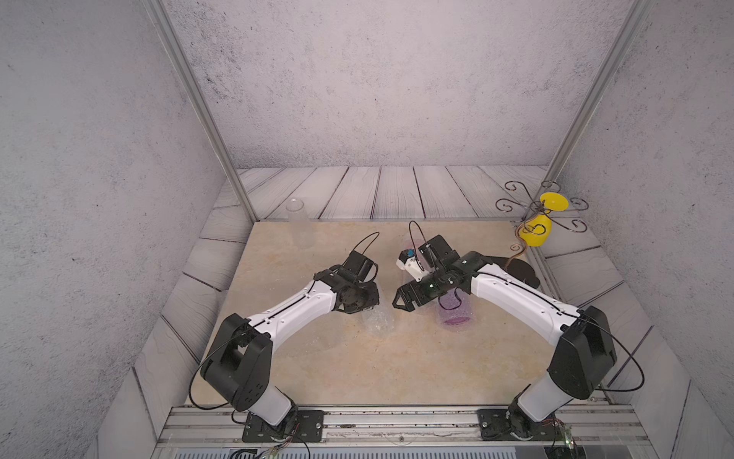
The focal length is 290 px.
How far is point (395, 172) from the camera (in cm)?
110.6
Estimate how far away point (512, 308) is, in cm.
52.4
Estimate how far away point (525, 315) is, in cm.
50.7
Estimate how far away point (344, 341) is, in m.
0.894
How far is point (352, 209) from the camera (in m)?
1.241
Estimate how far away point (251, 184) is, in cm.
113.2
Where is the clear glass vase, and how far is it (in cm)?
(298, 218), 102.4 cm
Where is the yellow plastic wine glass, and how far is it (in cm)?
(535, 233), 74.7 cm
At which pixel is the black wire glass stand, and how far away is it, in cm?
(537, 215), 83.3 cm
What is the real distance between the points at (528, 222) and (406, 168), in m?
0.463
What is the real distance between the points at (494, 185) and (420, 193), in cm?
28.8
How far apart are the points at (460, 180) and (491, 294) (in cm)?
68.4
